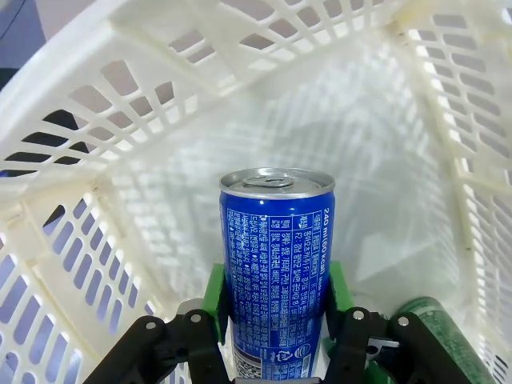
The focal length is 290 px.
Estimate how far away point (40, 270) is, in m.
0.112
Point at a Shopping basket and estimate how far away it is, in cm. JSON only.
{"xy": [97, 105], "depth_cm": 8.2}
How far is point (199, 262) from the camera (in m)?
0.200
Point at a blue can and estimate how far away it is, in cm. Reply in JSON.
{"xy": [278, 270], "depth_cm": 10.9}
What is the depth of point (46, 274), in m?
0.114
